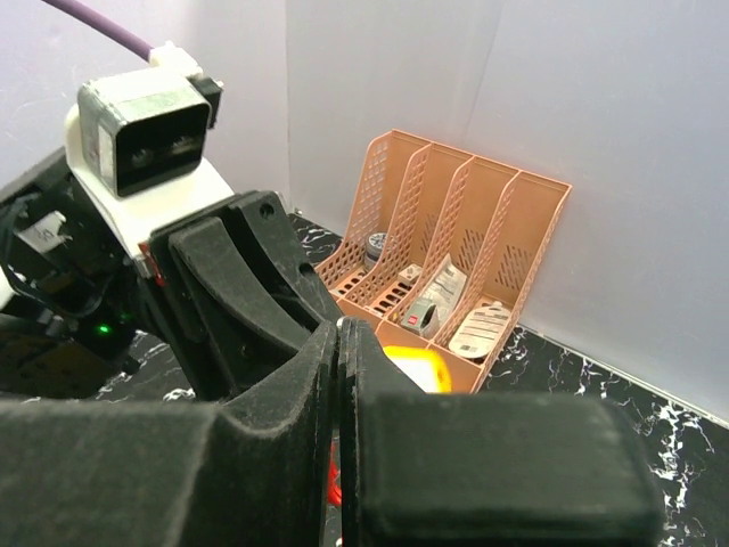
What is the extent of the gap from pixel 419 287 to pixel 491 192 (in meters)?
0.201

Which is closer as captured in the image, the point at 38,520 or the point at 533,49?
the point at 38,520

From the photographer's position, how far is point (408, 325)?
25.74 inches

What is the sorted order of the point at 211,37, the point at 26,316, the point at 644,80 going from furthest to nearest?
the point at 211,37, the point at 644,80, the point at 26,316

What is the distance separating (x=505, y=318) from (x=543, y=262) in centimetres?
11.9

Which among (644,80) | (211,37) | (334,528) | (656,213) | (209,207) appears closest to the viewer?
(209,207)

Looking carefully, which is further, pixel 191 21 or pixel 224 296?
pixel 191 21

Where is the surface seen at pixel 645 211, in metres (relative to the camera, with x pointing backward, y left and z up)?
(-0.653, -0.412, 0.098)

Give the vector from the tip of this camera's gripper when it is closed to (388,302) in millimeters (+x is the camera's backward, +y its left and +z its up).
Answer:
(-691, -52, -30)

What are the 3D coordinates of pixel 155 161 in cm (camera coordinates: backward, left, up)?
(-18.3, 8.6, 4.8)

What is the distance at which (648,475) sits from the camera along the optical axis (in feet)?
0.104

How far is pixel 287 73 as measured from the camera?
0.931 meters

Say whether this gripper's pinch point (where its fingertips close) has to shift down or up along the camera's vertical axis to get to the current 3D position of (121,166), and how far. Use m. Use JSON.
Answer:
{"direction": "up", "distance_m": 0.059}

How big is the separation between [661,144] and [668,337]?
30.7 cm

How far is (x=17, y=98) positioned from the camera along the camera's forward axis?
0.582 metres

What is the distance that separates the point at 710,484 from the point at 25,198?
80.6cm

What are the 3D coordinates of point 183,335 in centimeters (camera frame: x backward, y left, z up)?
(-20.4, 8.3, -2.6)

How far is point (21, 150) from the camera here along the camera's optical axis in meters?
0.609

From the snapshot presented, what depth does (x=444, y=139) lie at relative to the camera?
31.28 inches

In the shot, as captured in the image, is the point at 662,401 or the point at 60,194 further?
the point at 662,401

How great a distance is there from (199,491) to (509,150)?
77.8 centimetres

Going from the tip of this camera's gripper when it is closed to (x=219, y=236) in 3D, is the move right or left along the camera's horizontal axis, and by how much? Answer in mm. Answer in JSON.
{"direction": "left", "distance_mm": 53}

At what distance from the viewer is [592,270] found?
0.737 m

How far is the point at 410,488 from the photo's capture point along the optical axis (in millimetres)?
33

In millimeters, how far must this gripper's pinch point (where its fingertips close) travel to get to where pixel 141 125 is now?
104

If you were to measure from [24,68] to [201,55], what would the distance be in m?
0.268

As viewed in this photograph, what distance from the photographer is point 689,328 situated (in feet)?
2.247
